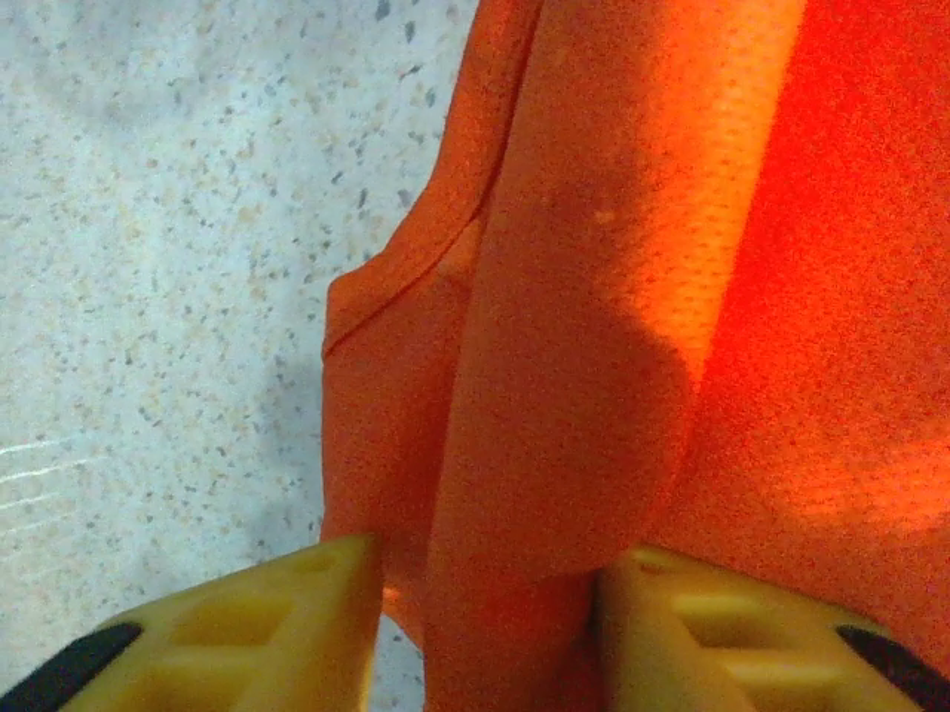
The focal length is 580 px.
Q1. tool tip to the orange cloth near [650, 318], in tool frame
A1. Move the gripper 20 mm right, 45 mm up and 3 mm back.

